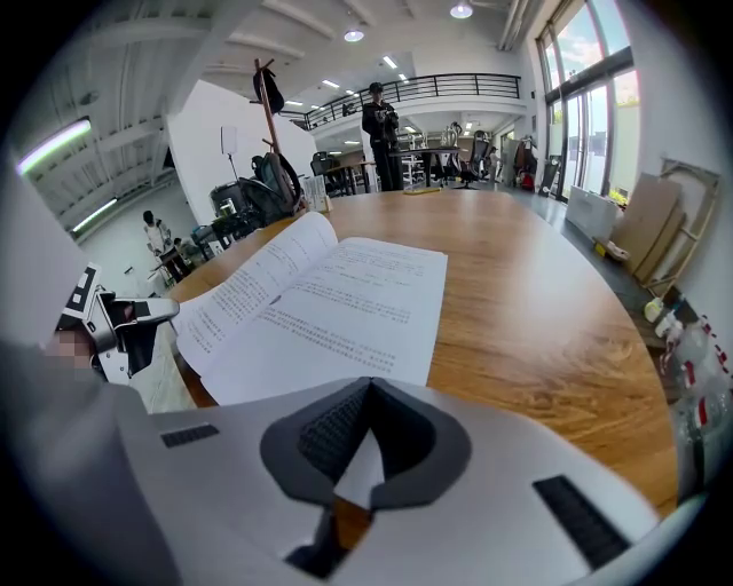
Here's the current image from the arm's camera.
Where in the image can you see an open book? (333, 297)
